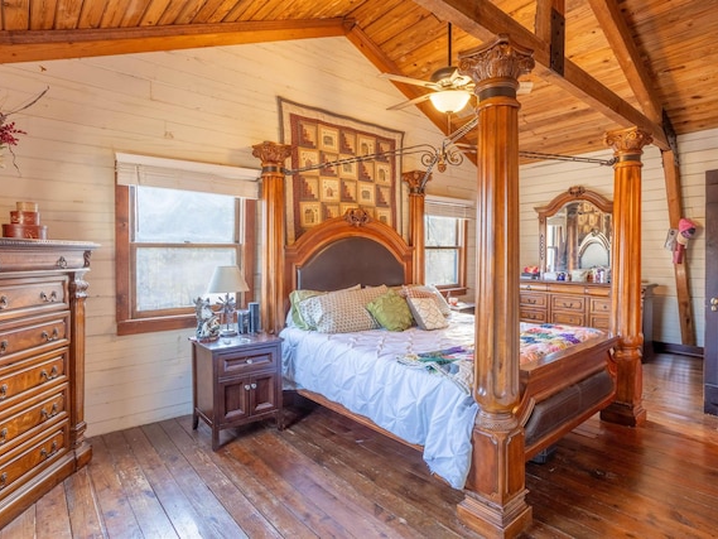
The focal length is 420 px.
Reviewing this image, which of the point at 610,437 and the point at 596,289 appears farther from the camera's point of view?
the point at 596,289

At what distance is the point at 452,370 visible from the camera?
2380 mm

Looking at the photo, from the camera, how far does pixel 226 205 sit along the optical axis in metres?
3.92

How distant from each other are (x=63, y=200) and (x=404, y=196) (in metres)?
3.39

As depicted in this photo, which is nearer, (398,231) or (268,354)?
(268,354)

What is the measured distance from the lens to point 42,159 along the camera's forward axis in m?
2.98

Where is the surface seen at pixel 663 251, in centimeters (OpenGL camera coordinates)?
(388, 22, -523)

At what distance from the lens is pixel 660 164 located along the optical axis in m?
5.10

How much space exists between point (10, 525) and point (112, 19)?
308cm

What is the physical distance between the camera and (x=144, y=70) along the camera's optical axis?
11.0ft

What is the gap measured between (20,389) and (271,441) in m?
1.56

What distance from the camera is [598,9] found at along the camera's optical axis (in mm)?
3335

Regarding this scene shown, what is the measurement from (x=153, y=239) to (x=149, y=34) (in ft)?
5.06

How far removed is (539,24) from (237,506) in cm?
330

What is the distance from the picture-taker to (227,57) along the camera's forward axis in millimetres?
3762

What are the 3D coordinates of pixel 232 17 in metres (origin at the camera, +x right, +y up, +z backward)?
(-1.04, 2.08, -3.53)

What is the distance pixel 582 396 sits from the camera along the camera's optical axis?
109 inches

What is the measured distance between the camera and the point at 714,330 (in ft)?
11.5

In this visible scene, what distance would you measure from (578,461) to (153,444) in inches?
117

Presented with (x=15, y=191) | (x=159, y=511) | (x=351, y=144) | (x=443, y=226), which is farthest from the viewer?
(x=443, y=226)

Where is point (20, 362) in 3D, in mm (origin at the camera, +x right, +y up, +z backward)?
(-1833, -507, -2369)

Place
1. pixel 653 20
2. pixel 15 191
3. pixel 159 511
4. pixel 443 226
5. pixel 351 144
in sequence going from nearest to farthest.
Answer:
pixel 159 511
pixel 15 191
pixel 653 20
pixel 351 144
pixel 443 226
